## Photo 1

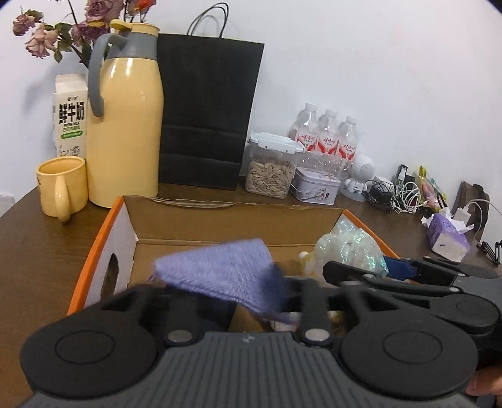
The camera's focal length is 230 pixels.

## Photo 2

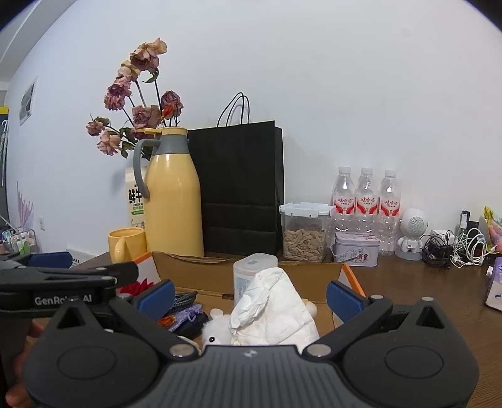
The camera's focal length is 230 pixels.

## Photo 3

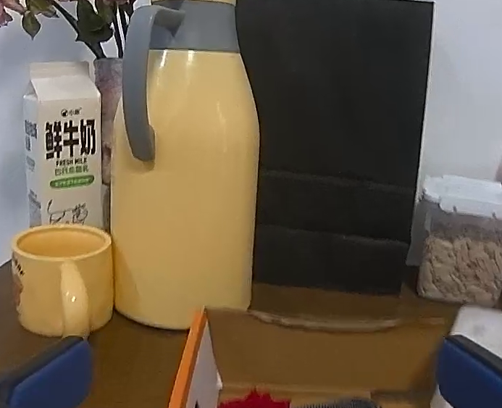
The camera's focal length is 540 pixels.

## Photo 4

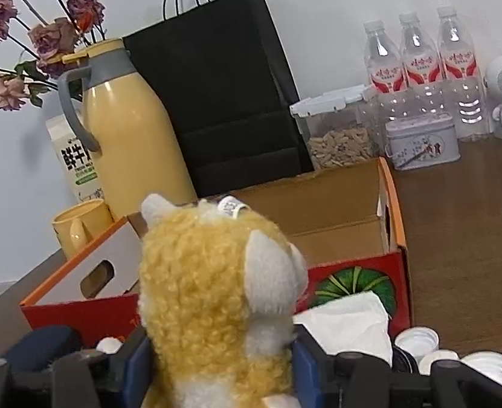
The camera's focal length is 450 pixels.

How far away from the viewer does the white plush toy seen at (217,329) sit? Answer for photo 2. 22.3 centimetres.
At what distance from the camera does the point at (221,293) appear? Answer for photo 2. 37.7 centimetres.
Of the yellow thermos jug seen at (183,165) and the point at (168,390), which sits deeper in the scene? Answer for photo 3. The yellow thermos jug seen at (183,165).
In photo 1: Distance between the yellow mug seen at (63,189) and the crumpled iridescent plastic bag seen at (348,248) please 36.3 centimetres.
